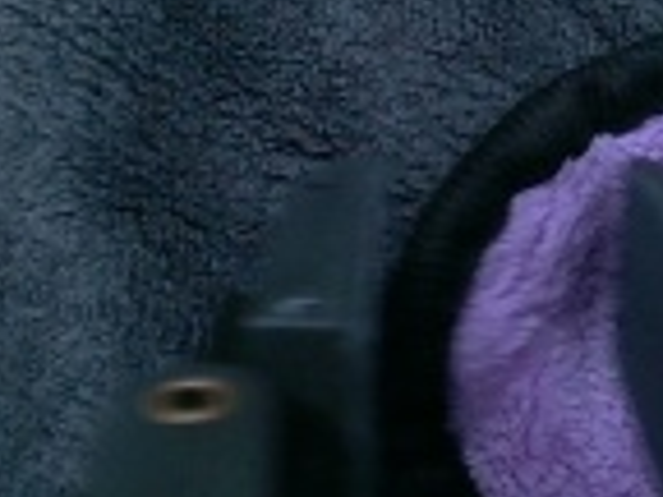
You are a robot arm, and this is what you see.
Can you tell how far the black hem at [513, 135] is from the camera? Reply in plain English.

Measured from the camera, the black hem at [513, 135] is 9.7 centimetres away.

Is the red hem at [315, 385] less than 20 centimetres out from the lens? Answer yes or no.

I don't see any red hem in this image.

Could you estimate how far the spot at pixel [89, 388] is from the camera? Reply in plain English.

From the lens, the spot at pixel [89, 388] is about 9.6 centimetres away.

